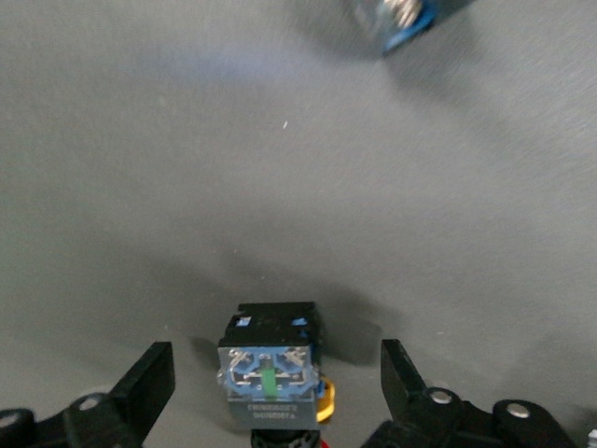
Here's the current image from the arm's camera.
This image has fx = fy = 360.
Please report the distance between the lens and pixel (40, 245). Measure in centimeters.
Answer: 15.4 cm
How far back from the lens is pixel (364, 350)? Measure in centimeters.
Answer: 15.6 cm
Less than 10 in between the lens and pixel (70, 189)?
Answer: Yes
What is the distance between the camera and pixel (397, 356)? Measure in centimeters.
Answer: 13.3 cm
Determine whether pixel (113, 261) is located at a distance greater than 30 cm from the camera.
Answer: No
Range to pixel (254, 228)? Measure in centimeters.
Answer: 14.1 cm
